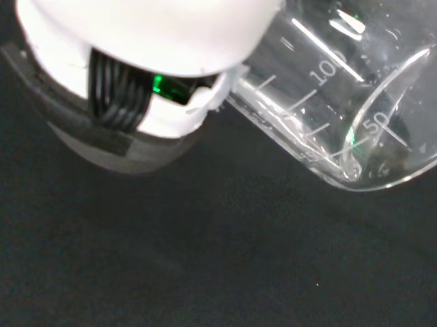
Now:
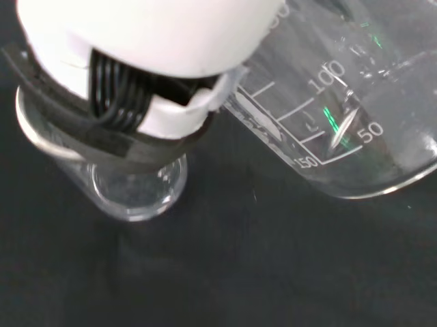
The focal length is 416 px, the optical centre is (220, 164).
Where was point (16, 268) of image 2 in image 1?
out of view
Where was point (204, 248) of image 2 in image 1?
[195, 151]
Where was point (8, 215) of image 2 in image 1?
out of view
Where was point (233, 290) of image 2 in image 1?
[225, 193]
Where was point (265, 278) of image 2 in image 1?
[257, 181]
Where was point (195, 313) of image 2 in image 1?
[187, 215]
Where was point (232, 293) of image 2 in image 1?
[224, 196]
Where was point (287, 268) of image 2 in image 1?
[278, 173]
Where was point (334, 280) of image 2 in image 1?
[322, 184]
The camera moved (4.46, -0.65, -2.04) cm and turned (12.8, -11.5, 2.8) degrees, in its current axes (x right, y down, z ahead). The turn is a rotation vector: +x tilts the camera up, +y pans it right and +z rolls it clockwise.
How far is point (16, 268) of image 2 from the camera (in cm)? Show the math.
Match in image 1: out of view, so can't triangulate
Estimated depth: about 25.4 cm
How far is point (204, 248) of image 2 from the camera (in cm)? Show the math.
Match in image 1: (195, 151)
Lens distortion: small
Corrected for the turn = (195, 151) rotated by (-12.8, 11.5, -2.8) degrees = (281, 245)
Disparity in x = 281 - 204 = 77 px
Pixels from centre = 281 - 220 = 61 px
Depth = (focal length * move right - pixels from centre * move ahead) / disparity = (416 * 4.46 - 61 * (-2.04)) / 77 = (1855.36 - (-124.44)) / 77 = 1979.8 / 77 = 25.7 cm
